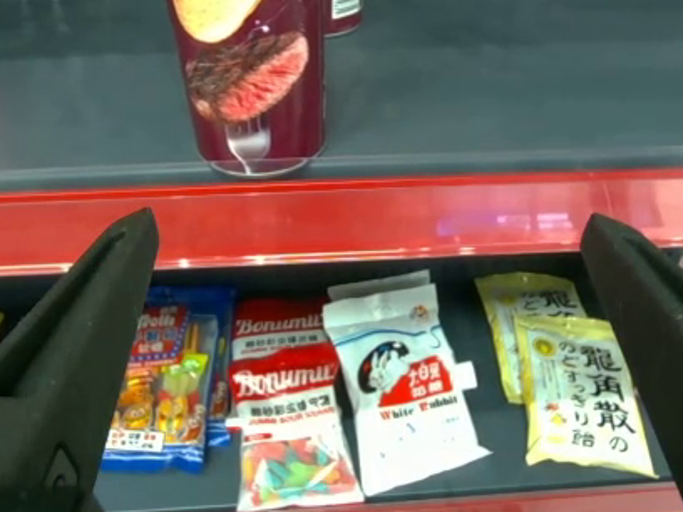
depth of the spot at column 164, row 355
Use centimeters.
64.4cm
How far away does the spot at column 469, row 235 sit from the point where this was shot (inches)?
10.7in
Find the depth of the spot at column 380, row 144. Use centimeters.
28.3cm
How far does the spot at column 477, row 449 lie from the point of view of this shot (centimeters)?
59.4cm
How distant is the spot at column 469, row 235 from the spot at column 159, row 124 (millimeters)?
175mm
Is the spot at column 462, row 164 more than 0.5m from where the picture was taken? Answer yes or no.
No
